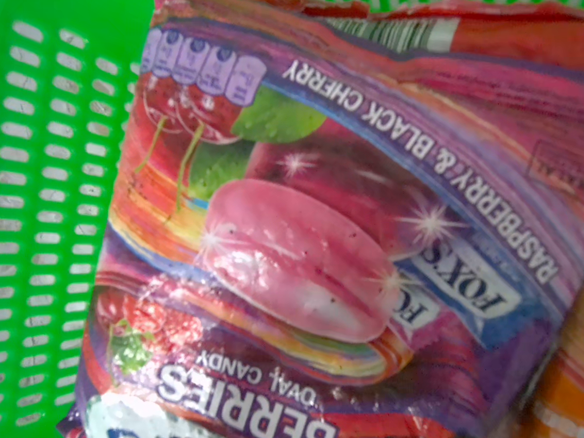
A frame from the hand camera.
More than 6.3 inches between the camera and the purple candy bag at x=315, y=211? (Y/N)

N

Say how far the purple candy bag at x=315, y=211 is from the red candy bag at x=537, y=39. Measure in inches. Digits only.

2.6

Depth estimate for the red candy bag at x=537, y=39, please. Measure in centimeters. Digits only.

8.6

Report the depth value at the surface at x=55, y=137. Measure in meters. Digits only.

0.129

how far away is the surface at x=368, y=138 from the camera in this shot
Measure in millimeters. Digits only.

81

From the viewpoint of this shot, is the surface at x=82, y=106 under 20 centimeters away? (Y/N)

Y

